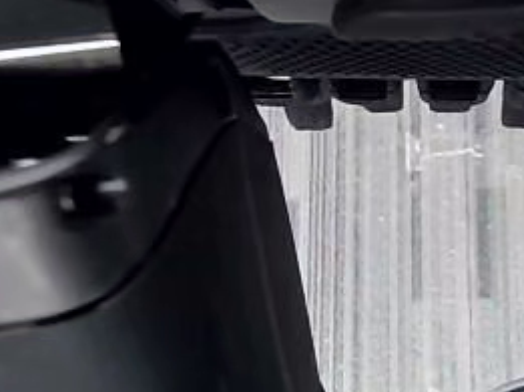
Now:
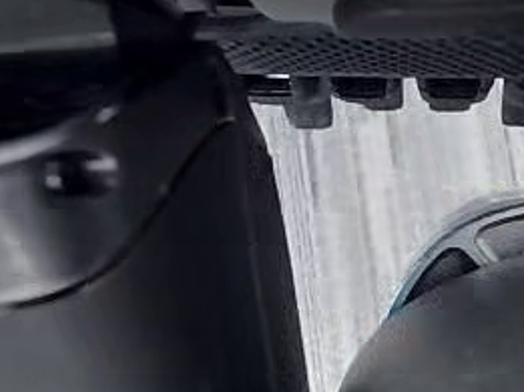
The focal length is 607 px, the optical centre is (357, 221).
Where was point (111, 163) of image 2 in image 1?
moved
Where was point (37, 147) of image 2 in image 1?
moved
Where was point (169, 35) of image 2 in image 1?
on the gripper
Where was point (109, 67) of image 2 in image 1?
on the gripper
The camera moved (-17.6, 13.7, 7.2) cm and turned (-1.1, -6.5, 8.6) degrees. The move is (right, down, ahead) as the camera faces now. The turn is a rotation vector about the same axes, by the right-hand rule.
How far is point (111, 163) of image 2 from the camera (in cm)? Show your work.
Match in image 1: it moved, so can't triangulate
Depth ~ 4.1 cm
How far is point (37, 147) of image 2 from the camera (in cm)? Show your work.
Match in image 1: it moved, so can't triangulate
Depth ~ 3.8 cm
